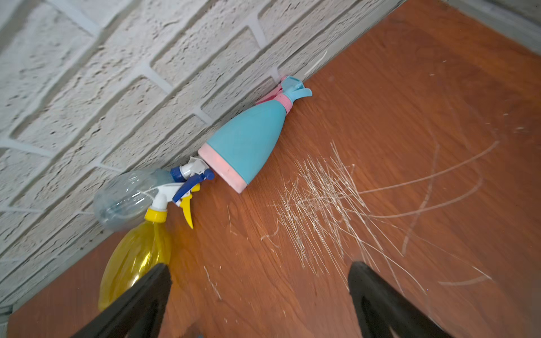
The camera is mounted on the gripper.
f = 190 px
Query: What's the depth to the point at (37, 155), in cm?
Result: The point at (37, 155) sits about 25.5cm away.
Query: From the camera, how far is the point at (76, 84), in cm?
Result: Around 21.6cm.
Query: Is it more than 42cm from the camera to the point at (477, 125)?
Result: no
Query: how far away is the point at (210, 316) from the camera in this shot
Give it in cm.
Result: I'd estimate 29.5cm.
